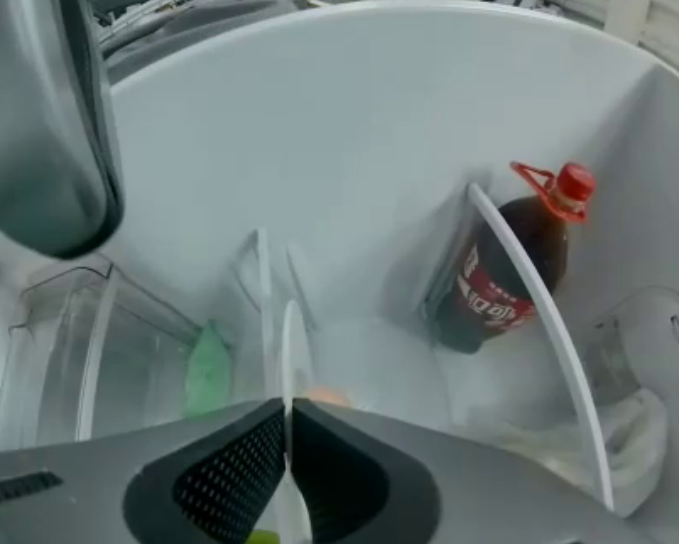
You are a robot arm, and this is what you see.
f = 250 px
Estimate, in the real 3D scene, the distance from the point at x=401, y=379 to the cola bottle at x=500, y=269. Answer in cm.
Close to 25.3 cm.
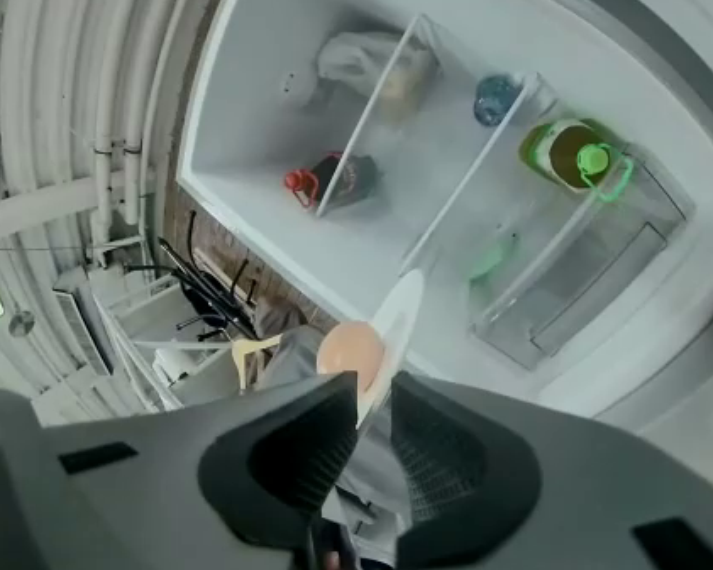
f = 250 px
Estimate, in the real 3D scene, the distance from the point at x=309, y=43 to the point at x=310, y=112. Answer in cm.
Close to 17.1 cm.
